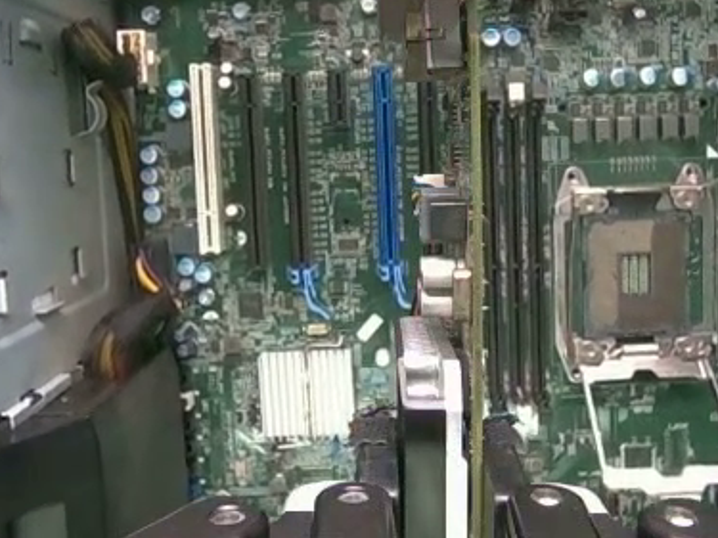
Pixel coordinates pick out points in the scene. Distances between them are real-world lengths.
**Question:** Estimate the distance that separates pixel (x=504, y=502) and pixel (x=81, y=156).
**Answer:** 25.1 cm

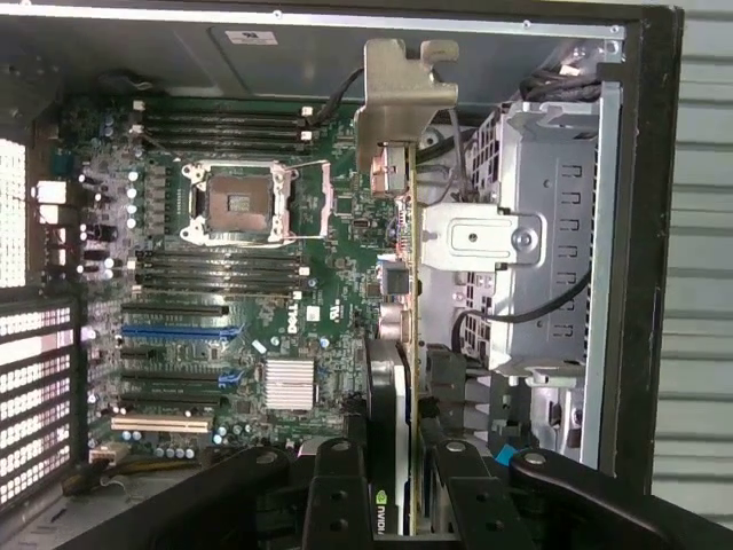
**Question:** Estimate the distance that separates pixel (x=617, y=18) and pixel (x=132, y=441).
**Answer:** 48.5 cm

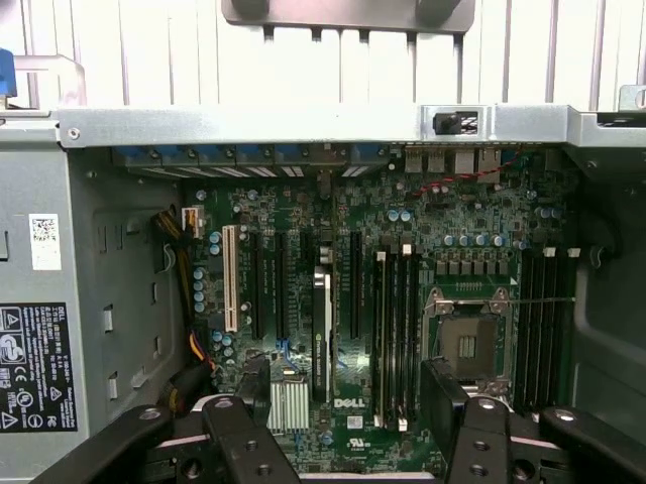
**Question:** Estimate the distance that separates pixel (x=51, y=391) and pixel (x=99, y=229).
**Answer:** 8.1 cm

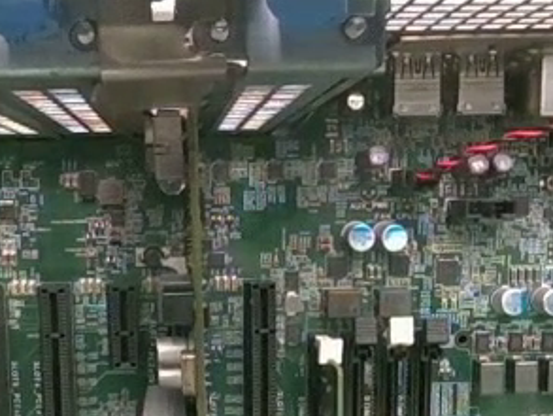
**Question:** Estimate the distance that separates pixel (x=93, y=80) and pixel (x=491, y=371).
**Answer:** 16.3 cm

